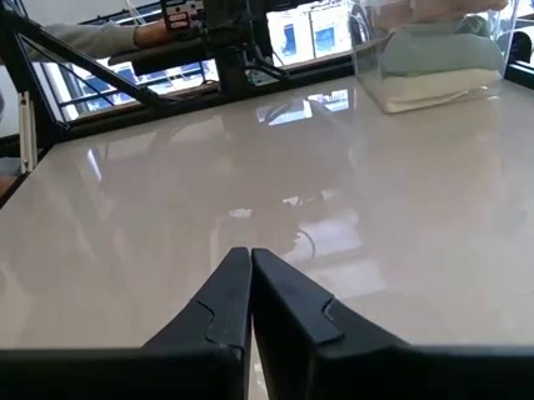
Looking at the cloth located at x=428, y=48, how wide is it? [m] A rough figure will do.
Roughly 0.06 m.
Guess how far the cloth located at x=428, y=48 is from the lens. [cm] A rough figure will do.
49 cm from the camera.
